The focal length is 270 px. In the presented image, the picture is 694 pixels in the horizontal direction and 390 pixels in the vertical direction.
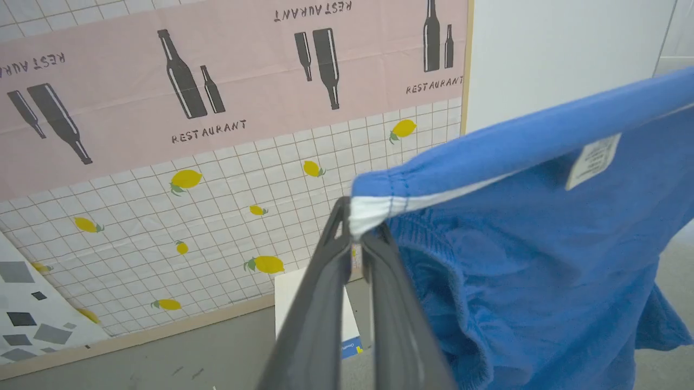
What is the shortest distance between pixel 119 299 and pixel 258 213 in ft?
1.672

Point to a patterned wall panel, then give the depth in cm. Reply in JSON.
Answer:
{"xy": [217, 162], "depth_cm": 67.2}

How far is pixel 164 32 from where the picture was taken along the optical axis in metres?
0.526

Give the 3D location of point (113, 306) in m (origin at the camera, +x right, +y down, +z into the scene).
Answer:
(-0.706, 0.372, 0.793)

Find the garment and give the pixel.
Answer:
(543, 244)

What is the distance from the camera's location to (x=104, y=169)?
0.610 metres

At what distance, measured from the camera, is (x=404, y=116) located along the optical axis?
746 millimetres

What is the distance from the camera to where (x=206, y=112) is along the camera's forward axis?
61.3 centimetres

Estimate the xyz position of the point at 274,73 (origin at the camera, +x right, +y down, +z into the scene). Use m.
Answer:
(-0.159, -0.259, 0.615)

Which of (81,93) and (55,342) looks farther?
(55,342)

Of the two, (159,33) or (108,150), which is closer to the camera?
(159,33)

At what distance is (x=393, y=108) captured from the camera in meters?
0.729

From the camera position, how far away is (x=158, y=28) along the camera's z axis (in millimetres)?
520

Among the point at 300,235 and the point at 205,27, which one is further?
the point at 300,235

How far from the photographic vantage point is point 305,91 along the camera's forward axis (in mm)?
651

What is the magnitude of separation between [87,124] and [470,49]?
3.071 feet

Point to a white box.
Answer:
[288, 294]

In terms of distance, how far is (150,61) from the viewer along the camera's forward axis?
1.772 ft

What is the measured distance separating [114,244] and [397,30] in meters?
0.918

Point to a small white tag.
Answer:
[593, 160]

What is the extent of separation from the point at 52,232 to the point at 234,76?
612 mm
